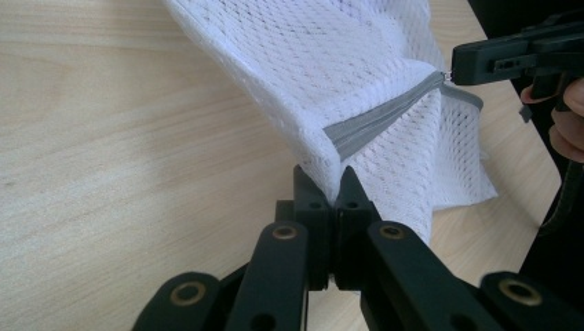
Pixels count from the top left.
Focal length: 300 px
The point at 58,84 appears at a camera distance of 124 millimeters.
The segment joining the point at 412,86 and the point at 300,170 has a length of 126 millimeters.
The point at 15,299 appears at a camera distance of 100 millimeters.
